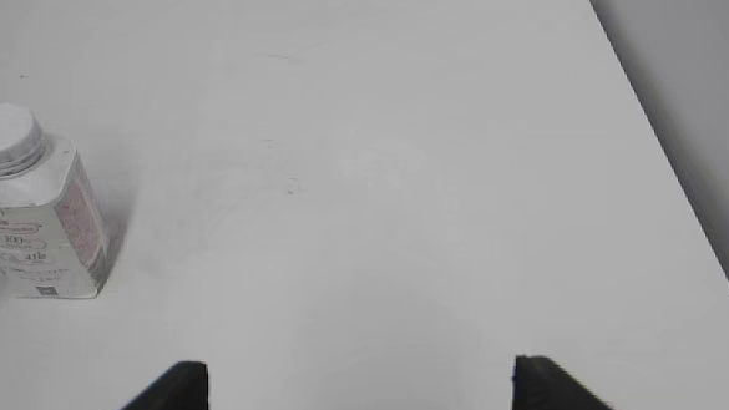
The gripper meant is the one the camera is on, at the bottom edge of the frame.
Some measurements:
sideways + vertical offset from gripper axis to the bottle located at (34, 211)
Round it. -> It's 18cm left and 3cm down.
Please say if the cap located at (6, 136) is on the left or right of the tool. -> That's left.
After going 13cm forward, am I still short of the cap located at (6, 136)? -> yes
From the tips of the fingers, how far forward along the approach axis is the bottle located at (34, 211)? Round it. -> That'd be 23cm.
